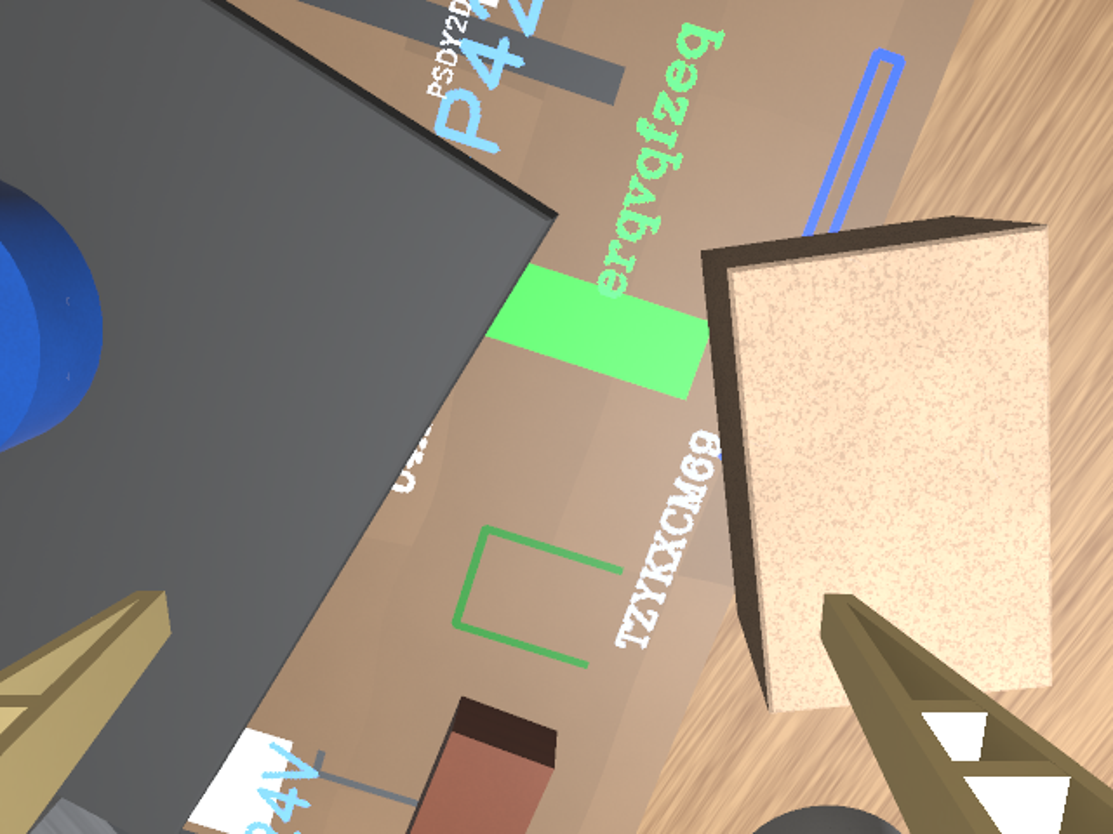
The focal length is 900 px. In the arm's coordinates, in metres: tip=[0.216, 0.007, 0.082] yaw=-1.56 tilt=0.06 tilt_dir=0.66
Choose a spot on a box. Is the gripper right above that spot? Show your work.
Box: pixel (226, 351)
Going straight down, the gripper lands at: (536, 441)
Gap right in the picture: about -0.058 m
Gap up in the picture: about 0.027 m
Picture right, in the arm's axes = (cos(yaw), sin(yaw)) = (cos(-1.56), sin(-1.56)) = (0.011, -1.000)
Picture up, in the arm's axes = (-sin(yaw), cos(yaw)) = (1.000, 0.011)
Move = gap right * picture right + gap up * picture up = -0.058 * (0.011, -1.000) + 0.027 * (1.000, 0.011) = (0.026, 0.058) m
Goal = tip + move = (0.216, 0.007) + (0.026, 0.058) = (0.242, 0.065) m
Length of the move = sqrt(0.026^2 + 0.058^2) = 0.064 m
Lined up (within 0.02 m)? 0.064 >= 0.02, so no
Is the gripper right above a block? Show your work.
Block: pixel (486, 774)
Going straight down, the gripper lands at: (536, 441)
Gap right in the picture: about -0.011 m
Gap up in the picture: about -0.079 m
Picture right, in the arm's axes = (cos(yaw), sin(yaw)) = (cos(-1.56), sin(-1.56)) = (0.011, -1.000)
Picture up, in the arm's axes = (-sin(yaw), cos(yaw)) = (1.000, 0.011)
Move = gap right * picture right + gap up * picture up = -0.011 * (0.011, -1.000) + (-0.079) * (1.000, 0.011) = (-0.079, 0.010) m
Goal = tip + move = (0.216, 0.007) + (-0.079, 0.010) = (0.137, 0.017) m
Length of the move = sqrt((-0.079)^2 + 0.010^2) = 0.080 m
Lined up (within 0.02 m)? 0.080 >= 0.02, so no
